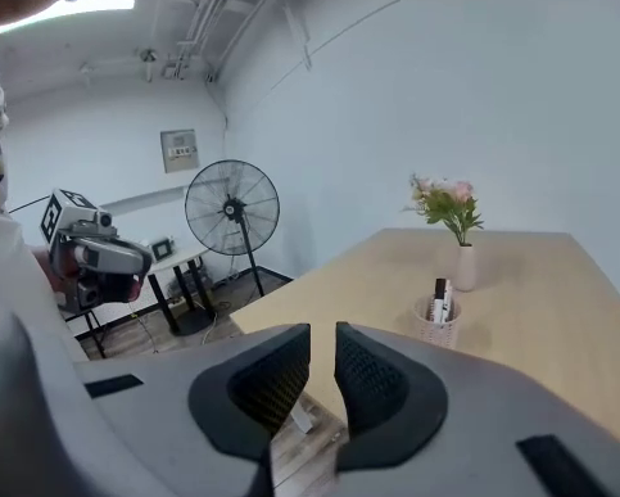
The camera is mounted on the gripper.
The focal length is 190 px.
Any idea how far the point at x=263, y=188 is from the standing fan at x=232, y=207?
0.29 metres
Estimate how far from the lens the standing fan at x=232, y=207 is.
1.46 metres
Tell me: the point at x=231, y=275 or the point at x=211, y=153, which is nearer the camera?
the point at x=211, y=153
Estimate how far from the lens the point at x=361, y=217 is.
1.26 metres
The point at x=280, y=190 farther than the point at x=263, y=188 by?
0.36 metres
Under 1 metre from the camera, the point at x=199, y=153? Write 1 for yes and 0 for no.
0
Compute the depth of the point at x=227, y=161 in camera coordinates.
1.36 metres
